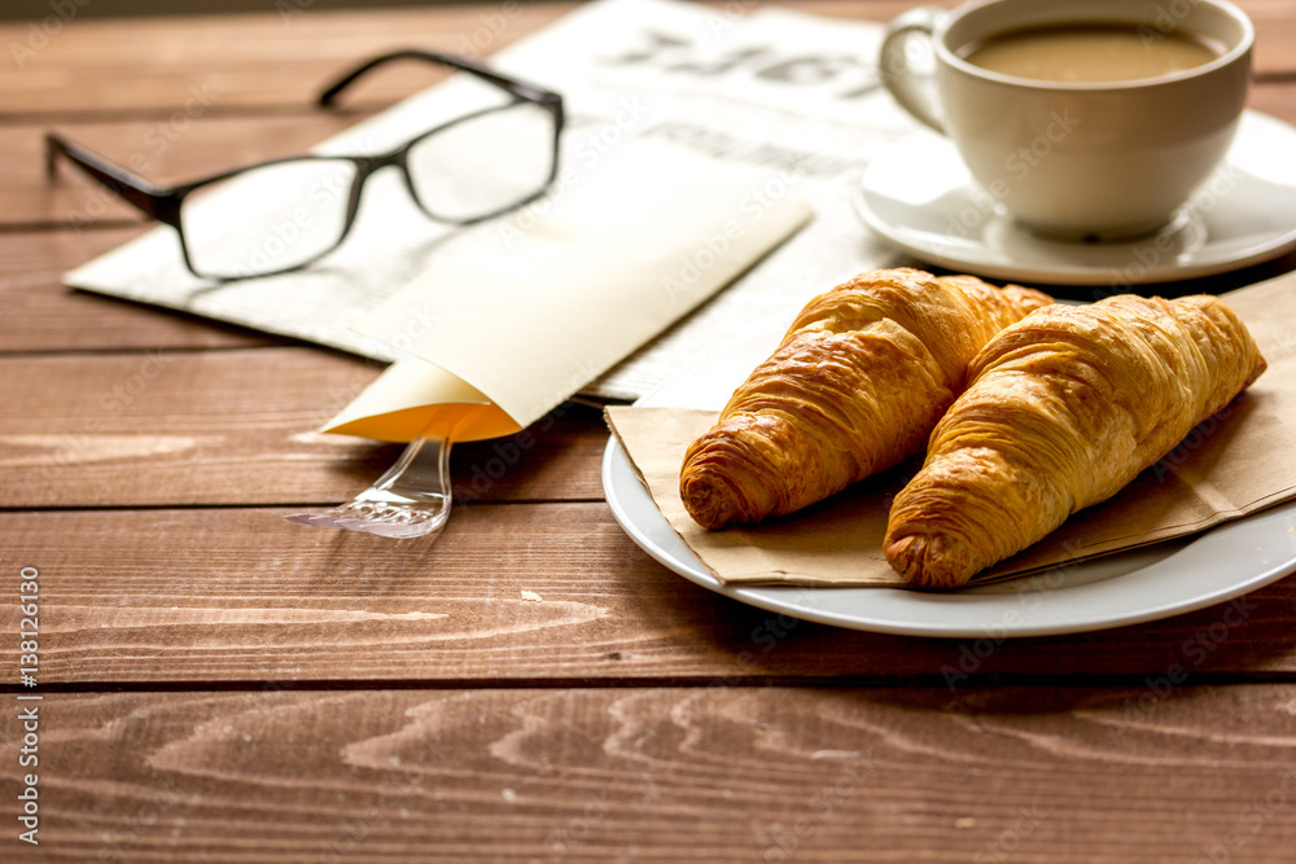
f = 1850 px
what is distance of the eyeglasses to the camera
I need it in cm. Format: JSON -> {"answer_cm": 59.6}
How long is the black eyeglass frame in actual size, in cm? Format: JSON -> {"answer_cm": 15.6}
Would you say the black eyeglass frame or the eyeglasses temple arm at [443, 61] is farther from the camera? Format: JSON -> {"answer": "eyeglasses temple arm"}
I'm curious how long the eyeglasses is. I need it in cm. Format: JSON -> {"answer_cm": 16.3}
